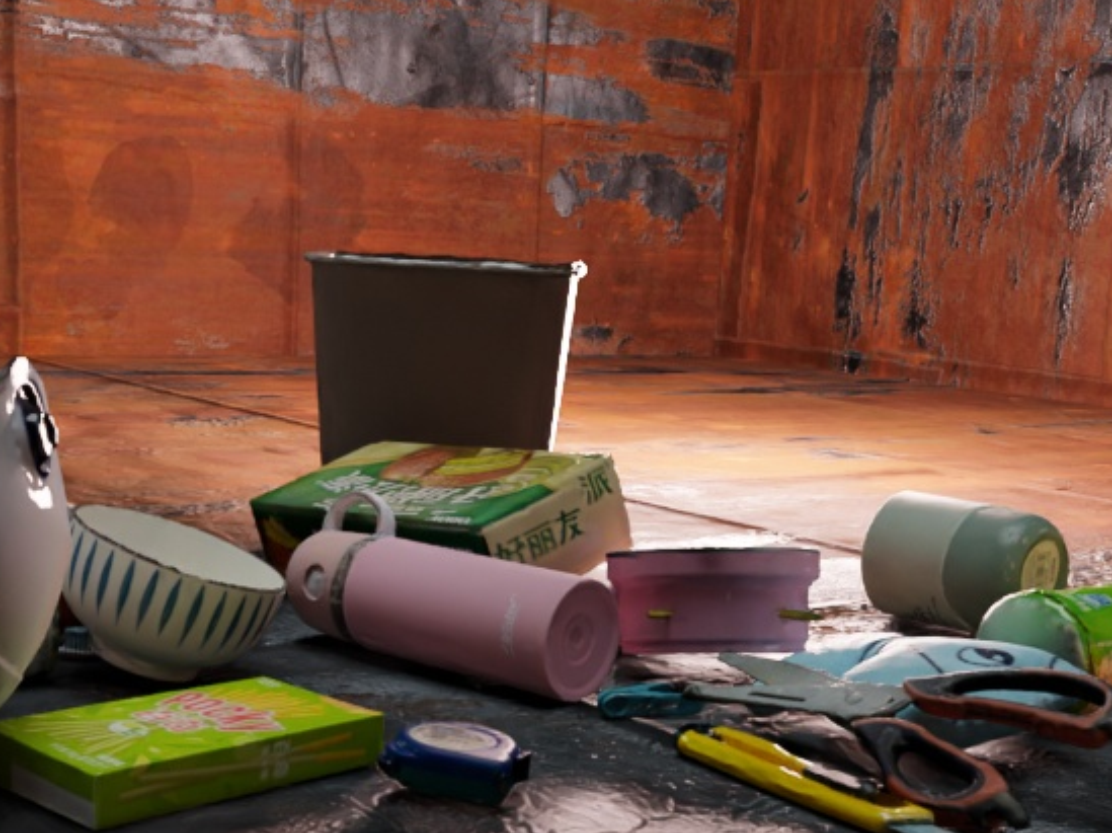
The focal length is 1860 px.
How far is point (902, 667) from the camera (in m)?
0.894
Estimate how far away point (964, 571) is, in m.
1.145
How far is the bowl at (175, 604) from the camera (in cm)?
95.9
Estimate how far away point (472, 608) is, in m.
0.981
